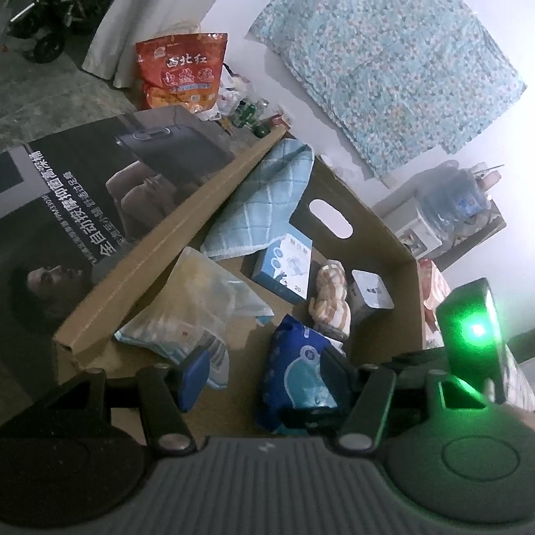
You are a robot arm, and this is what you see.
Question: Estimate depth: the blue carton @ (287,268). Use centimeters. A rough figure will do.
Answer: Roughly 37 centimeters.

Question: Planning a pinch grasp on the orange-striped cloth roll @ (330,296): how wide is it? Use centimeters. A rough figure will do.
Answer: Roughly 5 centimeters.

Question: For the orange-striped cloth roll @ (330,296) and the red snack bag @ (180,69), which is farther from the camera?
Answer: The red snack bag.

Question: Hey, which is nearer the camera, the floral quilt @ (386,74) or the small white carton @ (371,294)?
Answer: The small white carton.

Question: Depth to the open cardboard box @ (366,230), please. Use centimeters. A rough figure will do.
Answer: Roughly 43 centimeters.

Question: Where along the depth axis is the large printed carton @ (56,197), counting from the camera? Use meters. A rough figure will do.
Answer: Roughly 0.30 meters.

